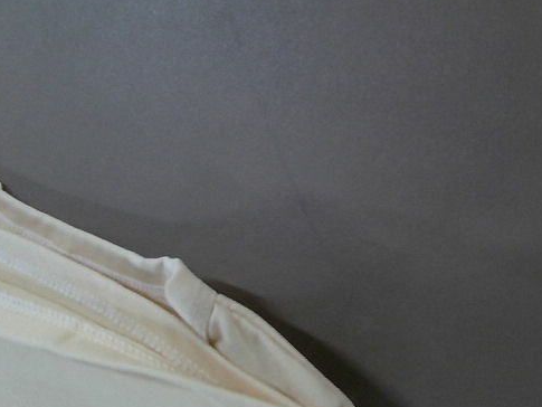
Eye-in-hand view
Question: Which lies at a shorter distance from the camera: the surface at x=278, y=353 or the surface at x=230, y=236?
1: the surface at x=230, y=236 2: the surface at x=278, y=353
Answer: 2

Question: Which lies at a shorter distance from the camera: the surface at x=76, y=46 or the surface at x=247, y=68?
1: the surface at x=247, y=68 2: the surface at x=76, y=46
Answer: 1

Question: At what distance from the camera does the surface at x=117, y=377 appear?
1: 21 centimeters 2: 13 centimeters
Answer: 1

